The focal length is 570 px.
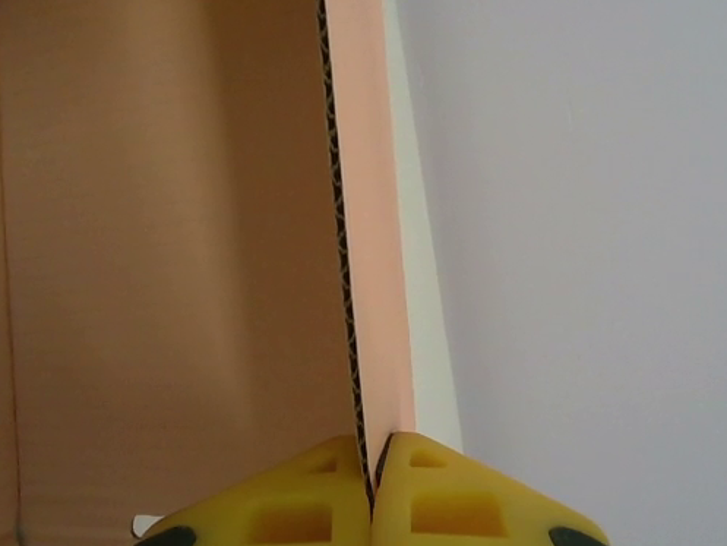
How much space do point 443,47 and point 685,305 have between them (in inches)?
10.78

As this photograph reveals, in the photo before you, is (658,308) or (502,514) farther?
(658,308)

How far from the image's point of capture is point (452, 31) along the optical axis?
1.457 feet

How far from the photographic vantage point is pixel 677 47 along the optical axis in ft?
1.291

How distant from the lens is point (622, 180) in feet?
1.406

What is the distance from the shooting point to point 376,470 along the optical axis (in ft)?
0.260

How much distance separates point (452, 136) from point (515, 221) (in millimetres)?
87

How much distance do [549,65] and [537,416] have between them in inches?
11.44

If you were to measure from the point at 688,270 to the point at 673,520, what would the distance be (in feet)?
0.689

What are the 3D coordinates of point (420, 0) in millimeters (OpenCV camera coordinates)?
(46, -218, 446)

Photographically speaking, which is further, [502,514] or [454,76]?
[454,76]

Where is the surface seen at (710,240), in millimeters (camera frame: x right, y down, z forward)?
(255, -24, 416)

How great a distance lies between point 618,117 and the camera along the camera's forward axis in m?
0.419

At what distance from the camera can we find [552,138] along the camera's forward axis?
1.441ft

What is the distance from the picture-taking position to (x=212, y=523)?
0.217 feet

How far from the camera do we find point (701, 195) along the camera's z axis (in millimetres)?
412

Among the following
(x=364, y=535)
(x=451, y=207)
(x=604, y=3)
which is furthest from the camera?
(x=451, y=207)
